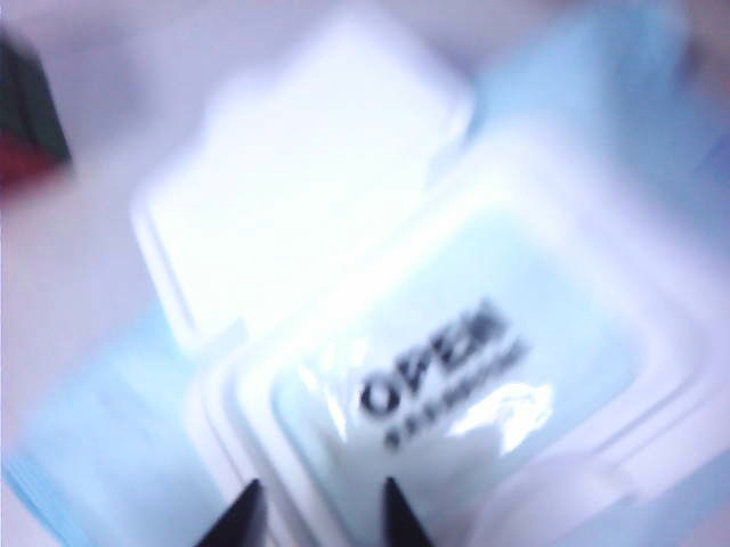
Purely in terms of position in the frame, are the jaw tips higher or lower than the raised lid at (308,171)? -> Lower
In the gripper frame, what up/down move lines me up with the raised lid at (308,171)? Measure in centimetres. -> Up: 2.9 cm
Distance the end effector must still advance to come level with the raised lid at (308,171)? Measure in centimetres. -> 7.8 cm
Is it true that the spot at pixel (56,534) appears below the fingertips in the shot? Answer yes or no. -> Yes
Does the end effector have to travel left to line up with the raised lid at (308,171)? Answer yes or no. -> Yes
